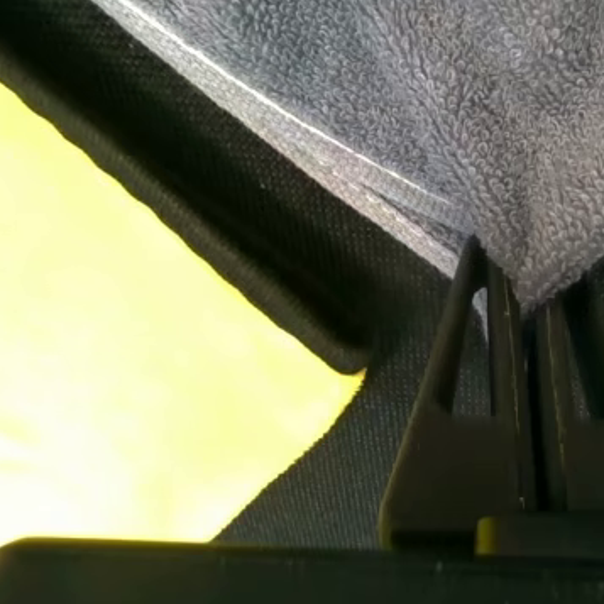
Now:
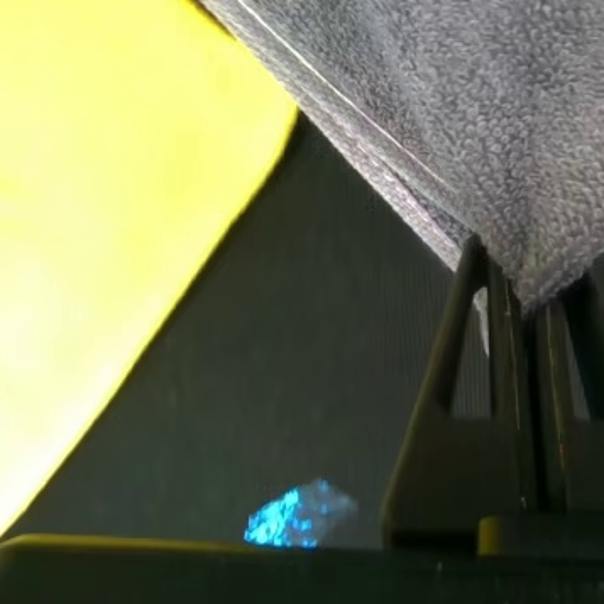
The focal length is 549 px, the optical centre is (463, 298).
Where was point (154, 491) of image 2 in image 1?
out of view
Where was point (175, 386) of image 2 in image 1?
out of view
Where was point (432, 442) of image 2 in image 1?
on the gripper
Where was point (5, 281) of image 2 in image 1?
[1, 523]
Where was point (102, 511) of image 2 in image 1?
out of view
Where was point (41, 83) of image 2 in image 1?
[53, 349]
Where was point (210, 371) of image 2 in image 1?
out of view
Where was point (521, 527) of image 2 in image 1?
on the gripper
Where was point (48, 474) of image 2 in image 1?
out of view
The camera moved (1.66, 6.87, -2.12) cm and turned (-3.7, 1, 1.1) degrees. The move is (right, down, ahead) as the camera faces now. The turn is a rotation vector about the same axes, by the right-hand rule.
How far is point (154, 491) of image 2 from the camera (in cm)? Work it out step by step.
In image 1: out of view, so can't triangulate
Estimated depth ≈ 25.0 cm
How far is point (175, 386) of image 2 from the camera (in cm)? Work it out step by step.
In image 1: out of view, so can't triangulate
Estimated depth ≈ 21.5 cm
